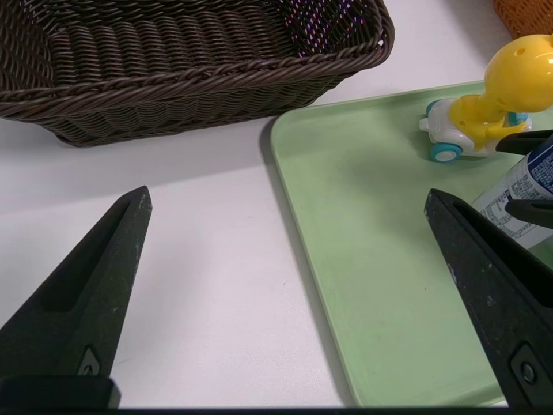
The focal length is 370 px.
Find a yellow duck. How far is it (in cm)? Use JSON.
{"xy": [531, 67], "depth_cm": 25.4}
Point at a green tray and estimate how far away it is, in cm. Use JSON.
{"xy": [359, 173], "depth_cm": 33.6}
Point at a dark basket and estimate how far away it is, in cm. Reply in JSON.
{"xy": [216, 74], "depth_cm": 24.4}
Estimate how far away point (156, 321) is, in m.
0.270
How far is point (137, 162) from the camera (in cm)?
32.1
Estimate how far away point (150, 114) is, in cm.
28.6
